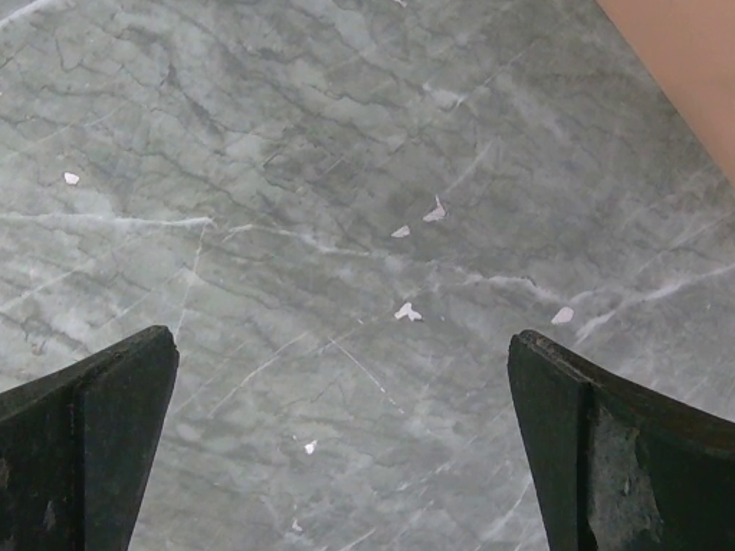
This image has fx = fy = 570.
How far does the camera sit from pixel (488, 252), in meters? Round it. 0.23
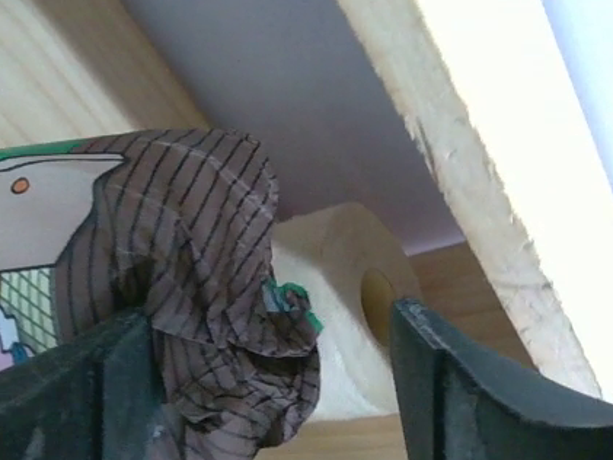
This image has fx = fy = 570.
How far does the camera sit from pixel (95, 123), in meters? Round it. 0.31
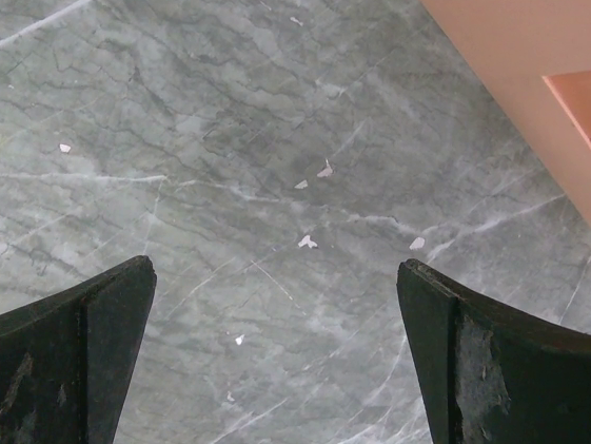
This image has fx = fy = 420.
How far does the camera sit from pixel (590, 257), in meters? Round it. 0.31
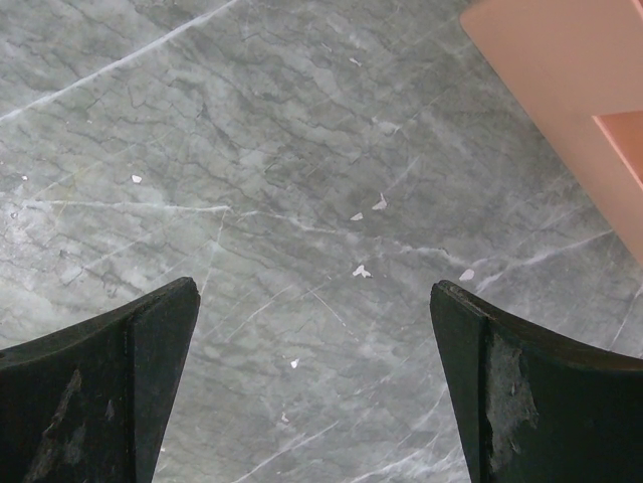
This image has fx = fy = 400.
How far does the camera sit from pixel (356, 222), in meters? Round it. 0.23
